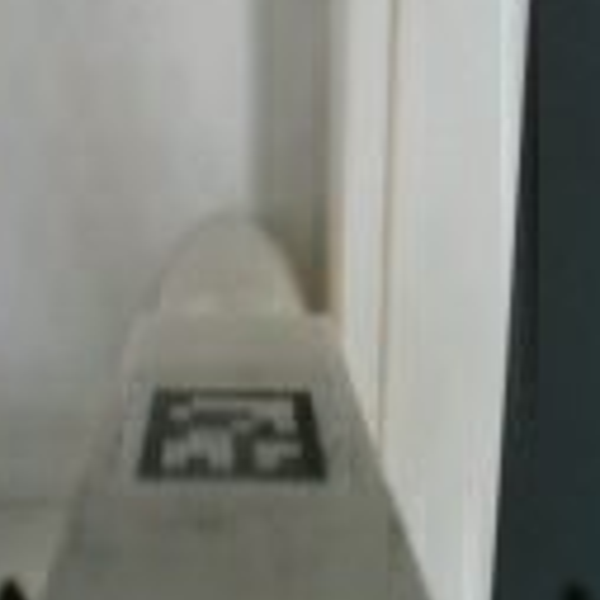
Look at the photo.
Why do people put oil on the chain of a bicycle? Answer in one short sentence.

Oil reduces friction and helps keep the chain from wearing and rusting.

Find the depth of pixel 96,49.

0.144 m

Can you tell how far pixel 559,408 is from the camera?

0.170 m

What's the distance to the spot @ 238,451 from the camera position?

0.086 m

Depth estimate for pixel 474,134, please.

0.127 m

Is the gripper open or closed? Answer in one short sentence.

I can't tell whether the gripper is open or closed, because its jaws aren't clearly visible.

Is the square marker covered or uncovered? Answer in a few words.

Uncovered and facing the camera

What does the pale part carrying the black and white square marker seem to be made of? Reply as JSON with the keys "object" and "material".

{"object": "pale part with the square marker", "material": "probably plastic"}

